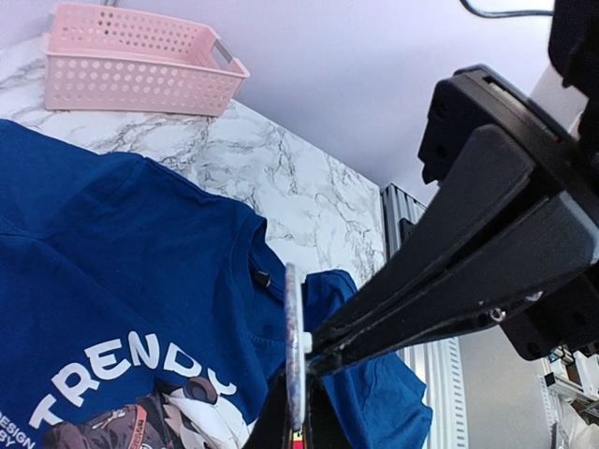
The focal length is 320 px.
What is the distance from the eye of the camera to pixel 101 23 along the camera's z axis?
39.6 centimetres

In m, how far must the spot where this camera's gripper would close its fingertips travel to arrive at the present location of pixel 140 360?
0.159

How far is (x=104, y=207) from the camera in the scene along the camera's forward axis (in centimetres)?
26.6

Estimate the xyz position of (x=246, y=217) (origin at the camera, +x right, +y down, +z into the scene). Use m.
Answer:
(-0.052, -0.001, 0.332)

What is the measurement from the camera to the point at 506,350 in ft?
1.654

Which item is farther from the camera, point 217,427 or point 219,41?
point 219,41

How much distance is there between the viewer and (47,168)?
0.254 meters

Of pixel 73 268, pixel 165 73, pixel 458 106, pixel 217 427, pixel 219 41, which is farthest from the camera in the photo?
pixel 219 41

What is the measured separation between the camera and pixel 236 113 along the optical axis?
0.510 metres

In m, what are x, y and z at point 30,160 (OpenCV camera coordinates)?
(-0.274, -0.060, 0.247)

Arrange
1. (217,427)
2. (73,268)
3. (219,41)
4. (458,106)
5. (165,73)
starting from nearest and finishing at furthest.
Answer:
1. (458,106)
2. (217,427)
3. (73,268)
4. (165,73)
5. (219,41)

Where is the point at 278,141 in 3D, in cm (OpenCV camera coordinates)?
(-2.9, -12.7, 51.5)

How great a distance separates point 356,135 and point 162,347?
0.547 m

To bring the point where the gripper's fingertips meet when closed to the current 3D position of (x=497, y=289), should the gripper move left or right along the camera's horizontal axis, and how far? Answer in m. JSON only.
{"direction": "right", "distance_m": 0.044}

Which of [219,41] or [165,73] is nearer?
[165,73]

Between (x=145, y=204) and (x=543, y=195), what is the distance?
31.5 cm

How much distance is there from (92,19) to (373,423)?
675 mm

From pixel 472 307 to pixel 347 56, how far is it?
57.0 cm

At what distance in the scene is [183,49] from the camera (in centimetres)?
51.9

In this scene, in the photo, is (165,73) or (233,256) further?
(165,73)

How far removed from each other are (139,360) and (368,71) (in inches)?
22.34

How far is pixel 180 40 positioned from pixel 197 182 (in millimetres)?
333

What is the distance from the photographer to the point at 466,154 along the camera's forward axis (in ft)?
0.242

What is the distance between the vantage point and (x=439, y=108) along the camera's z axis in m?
0.096

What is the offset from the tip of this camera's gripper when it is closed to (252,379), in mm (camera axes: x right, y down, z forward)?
(-34, 69, 127)

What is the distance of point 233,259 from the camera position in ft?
0.979

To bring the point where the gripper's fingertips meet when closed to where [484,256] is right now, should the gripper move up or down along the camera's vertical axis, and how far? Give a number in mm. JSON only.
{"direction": "up", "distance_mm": 44}
